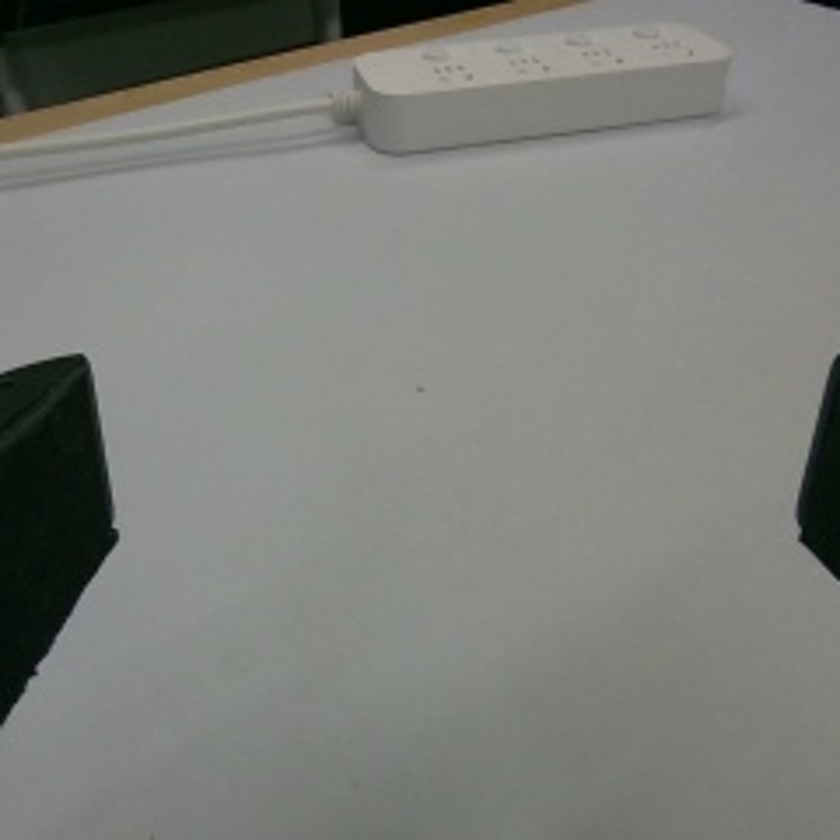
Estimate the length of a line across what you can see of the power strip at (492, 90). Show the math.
True size ≈ 19.6 cm
Opposite edges: (364, 105), (726, 65)
Apparent size = sqrt((726 - 364)^2 + (105 - 65)^2) = 364 px
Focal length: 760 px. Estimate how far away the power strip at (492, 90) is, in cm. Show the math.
Distance = focal length * true size / apparent size = 760 * 19.6 / 364 = 40.9 cm
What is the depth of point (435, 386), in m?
0.262
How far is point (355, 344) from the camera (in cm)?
28.1
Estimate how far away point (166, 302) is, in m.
0.305
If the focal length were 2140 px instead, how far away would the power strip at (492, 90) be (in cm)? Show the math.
Distance = focal length * true size / apparent size = 2140 * 19.6 / 364 = 115.2 cm
